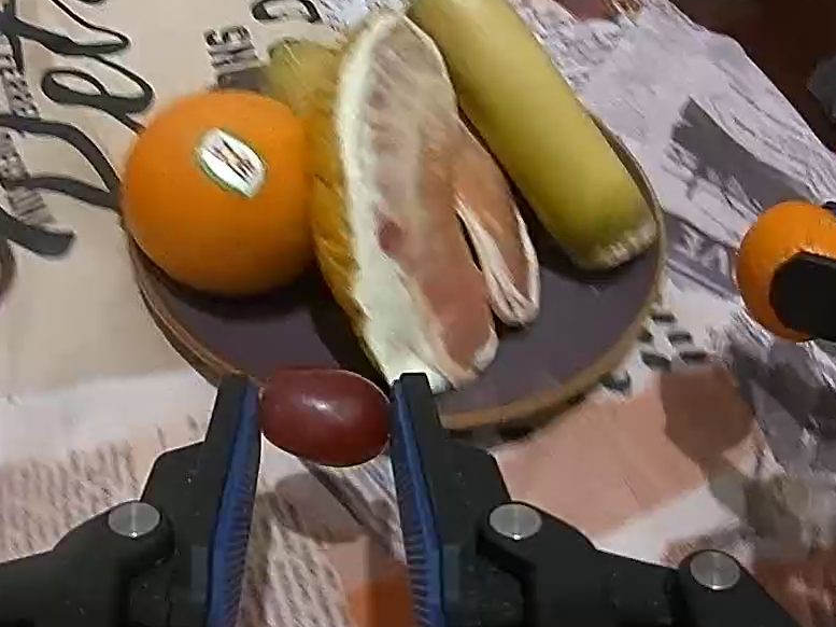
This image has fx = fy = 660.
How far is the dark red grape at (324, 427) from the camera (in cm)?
12.9
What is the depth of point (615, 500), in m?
0.169
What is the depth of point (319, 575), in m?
0.154
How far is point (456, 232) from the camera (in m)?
0.197
